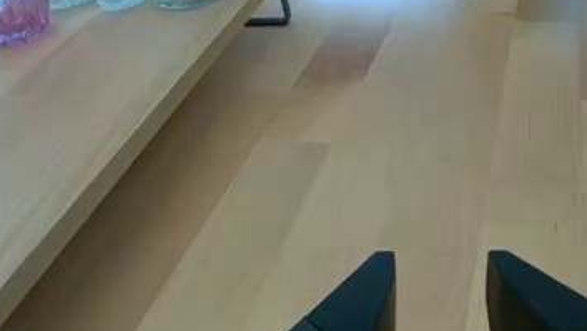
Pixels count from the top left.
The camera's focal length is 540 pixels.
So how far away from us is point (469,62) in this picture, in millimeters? 353 mm
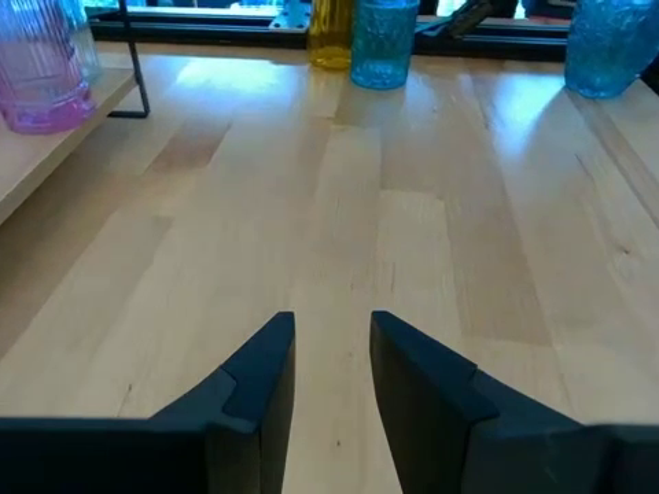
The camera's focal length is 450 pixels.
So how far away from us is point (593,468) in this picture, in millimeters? 40 mm
